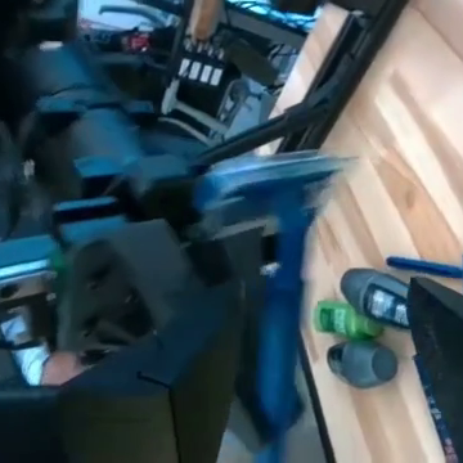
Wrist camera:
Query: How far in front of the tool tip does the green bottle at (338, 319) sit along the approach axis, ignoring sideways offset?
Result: 11.6 in.
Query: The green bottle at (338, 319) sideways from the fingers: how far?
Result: Right: 1.5 in.
